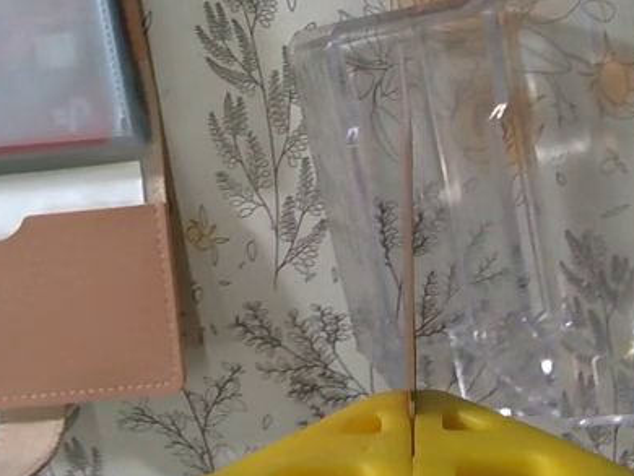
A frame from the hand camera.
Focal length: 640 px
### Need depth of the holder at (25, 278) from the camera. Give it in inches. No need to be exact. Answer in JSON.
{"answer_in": 8}

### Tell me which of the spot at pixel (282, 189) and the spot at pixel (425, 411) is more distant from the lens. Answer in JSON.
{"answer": "spot at pixel (282, 189)"}

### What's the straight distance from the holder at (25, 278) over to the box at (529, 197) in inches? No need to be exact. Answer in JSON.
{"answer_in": 6}

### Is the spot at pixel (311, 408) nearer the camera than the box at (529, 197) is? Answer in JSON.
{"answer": false}

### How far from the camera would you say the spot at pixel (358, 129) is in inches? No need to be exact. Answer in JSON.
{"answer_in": 7}

